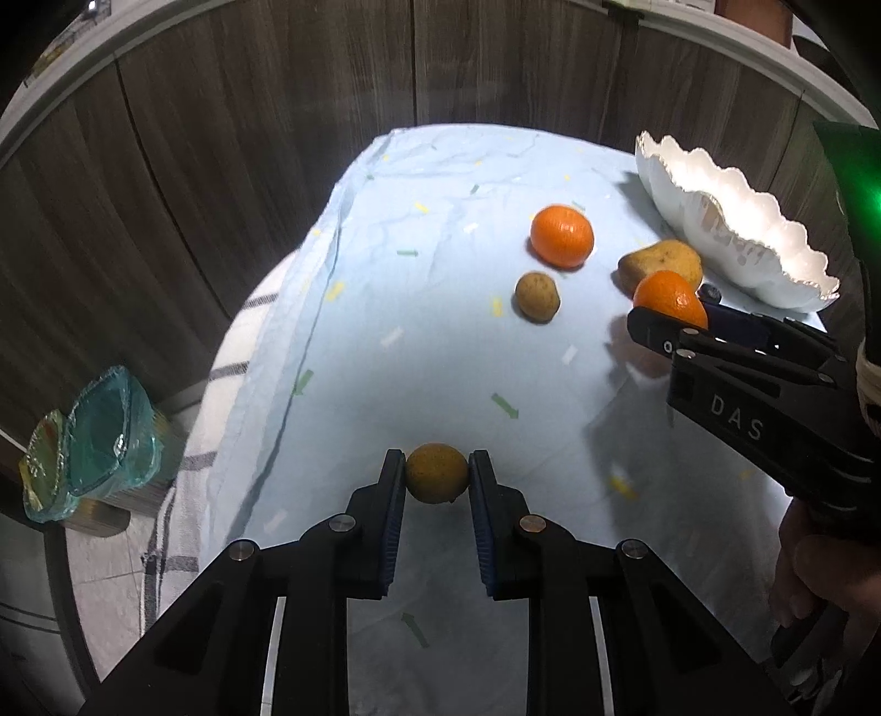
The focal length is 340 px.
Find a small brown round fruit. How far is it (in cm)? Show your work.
Position in the image: (435, 466)
Edges: (437, 443), (437, 503)
Size in the image = 503 - 443 = 60 px
Real size ≈ 2.0 cm
Depth = focal length * real size / size in the image = 340 * 2.0 / 60 = 11.3 cm
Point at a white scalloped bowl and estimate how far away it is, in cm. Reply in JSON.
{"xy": [699, 197], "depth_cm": 17.5}
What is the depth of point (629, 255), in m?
0.192
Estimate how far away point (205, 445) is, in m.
0.143
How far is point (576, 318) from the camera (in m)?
0.187
